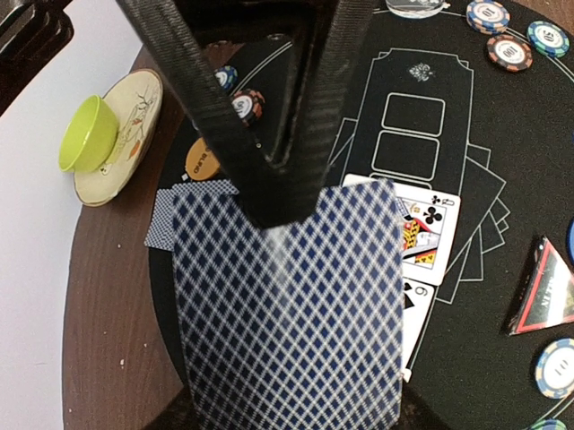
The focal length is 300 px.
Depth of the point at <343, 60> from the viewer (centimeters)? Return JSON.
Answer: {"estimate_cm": 6}
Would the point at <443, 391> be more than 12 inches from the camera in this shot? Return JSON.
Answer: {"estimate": false}
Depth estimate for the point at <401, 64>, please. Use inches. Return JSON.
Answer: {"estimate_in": 9}
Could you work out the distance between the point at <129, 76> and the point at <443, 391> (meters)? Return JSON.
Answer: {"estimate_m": 0.50}
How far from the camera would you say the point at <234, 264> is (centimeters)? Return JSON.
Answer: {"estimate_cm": 7}
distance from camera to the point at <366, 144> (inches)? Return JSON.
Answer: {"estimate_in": 9}
